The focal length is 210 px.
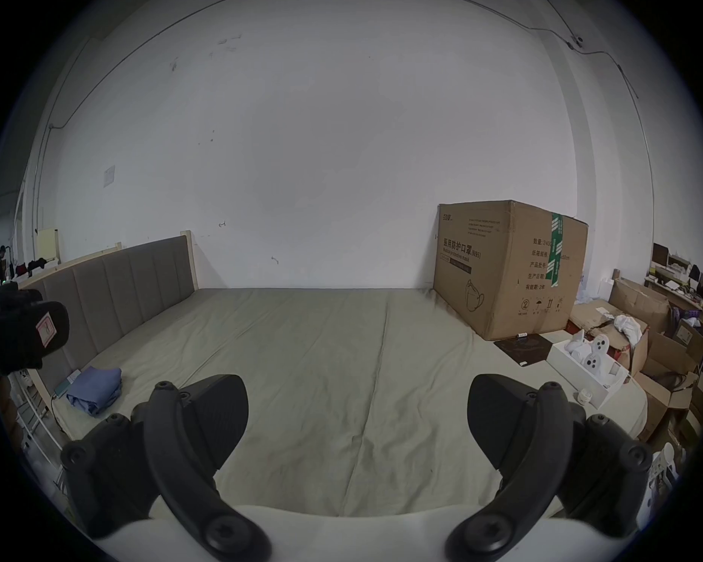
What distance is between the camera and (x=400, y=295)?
1.093 metres

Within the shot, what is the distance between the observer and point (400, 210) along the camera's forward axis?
43.31 inches

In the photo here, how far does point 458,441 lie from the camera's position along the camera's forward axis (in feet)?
1.016

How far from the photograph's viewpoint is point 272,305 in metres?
0.951

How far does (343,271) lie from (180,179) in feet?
4.013

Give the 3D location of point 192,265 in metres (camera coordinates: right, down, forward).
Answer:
(-1.012, -0.094, 1.121)

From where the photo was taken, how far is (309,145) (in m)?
0.982

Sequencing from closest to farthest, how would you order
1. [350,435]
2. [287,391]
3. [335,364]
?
[350,435], [287,391], [335,364]

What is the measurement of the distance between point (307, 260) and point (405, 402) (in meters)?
0.912

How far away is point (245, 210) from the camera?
1071 mm

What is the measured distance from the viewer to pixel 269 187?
1042mm

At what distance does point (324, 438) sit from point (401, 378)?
253 mm

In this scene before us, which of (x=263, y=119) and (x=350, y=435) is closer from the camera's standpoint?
(x=350, y=435)

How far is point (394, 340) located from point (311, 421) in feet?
1.295

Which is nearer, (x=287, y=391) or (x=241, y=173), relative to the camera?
(x=287, y=391)

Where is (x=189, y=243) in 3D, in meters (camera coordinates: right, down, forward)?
(-1.009, -0.232, 1.076)

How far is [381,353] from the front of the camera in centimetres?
62.1

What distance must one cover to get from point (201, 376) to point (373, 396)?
18.04 inches

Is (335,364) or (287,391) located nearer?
(287,391)

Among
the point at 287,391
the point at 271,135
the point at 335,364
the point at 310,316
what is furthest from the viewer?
the point at 271,135

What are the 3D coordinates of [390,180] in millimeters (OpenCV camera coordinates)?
(209, -536, 1052)

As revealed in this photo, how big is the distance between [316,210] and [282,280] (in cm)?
43.7

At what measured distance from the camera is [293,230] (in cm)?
111.8
